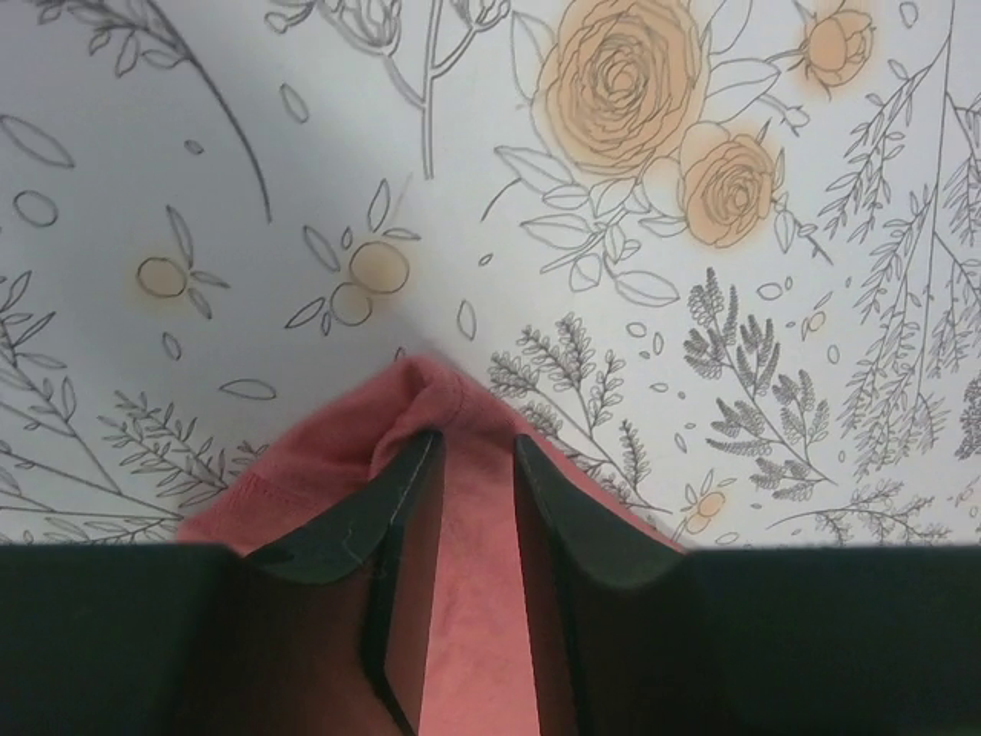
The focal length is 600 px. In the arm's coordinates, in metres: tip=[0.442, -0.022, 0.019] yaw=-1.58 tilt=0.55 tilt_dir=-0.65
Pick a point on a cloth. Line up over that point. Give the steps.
Cloth: pixel (479, 693)
Spot straight below the gripper: (469, 441)
Error right in the picture ≈ 0.003 m
Error up in the picture ≈ -0.095 m
Picture right, in the arm's axes = (cos(yaw), sin(yaw)) = (cos(-1.58), sin(-1.58)) = (-0.009, -1.000)
Picture up, in the arm's axes = (-sin(yaw), cos(yaw)) = (1.000, -0.009)
Move = error right × picture right + error up × picture up = 0.003 × (-0.009, -1.000) + (-0.095) × (1.000, -0.009) = (-0.095, -0.002) m
Target = tip + move = (0.442, -0.022) + (-0.095, -0.002) = (0.347, -0.024) m
Length of the move = √((-0.095)² + (-0.002)²) = 0.095 m
Already lined up (within 0.02 m)? 0.095 ≥ 0.02, so no
